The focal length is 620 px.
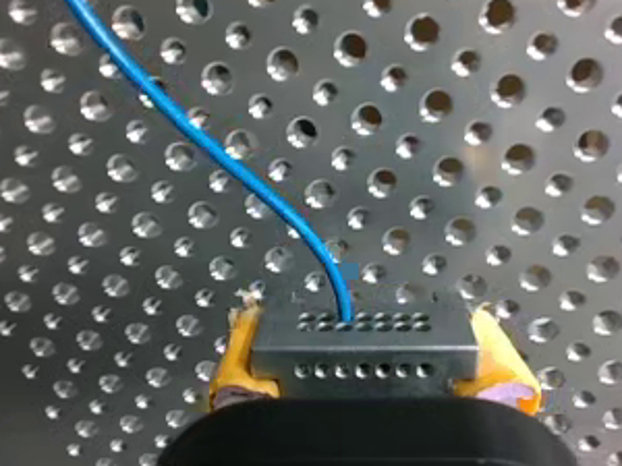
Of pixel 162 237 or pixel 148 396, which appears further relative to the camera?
pixel 148 396

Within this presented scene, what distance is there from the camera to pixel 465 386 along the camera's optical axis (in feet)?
0.362

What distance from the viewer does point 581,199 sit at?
180mm

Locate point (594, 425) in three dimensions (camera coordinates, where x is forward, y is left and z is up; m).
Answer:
(0.214, -0.100, -0.068)

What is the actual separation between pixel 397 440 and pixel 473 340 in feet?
0.120

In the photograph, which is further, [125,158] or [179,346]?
[179,346]

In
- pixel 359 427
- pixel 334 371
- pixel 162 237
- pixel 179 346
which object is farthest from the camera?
pixel 179 346

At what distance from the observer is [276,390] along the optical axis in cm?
11.4

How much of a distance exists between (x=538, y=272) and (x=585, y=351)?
3.5cm

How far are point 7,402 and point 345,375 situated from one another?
0.649ft

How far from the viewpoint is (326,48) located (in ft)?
0.576

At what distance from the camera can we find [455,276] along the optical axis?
0.198m

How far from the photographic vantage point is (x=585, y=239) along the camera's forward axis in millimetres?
185

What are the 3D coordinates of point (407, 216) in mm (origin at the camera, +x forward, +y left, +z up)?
(193, -30, 5)

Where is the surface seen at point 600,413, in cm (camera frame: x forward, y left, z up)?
(21.1, -10.1, -6.3)

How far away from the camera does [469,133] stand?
0.589 ft

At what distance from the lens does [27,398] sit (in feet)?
0.835

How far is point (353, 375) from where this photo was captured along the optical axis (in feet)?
0.364

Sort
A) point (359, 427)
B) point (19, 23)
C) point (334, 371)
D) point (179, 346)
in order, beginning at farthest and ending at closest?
point (179, 346)
point (19, 23)
point (334, 371)
point (359, 427)

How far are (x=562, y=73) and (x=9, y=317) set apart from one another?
0.677 ft

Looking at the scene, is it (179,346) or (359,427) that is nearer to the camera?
(359,427)

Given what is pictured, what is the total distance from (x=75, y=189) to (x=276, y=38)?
84mm

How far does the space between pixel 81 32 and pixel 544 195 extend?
143mm
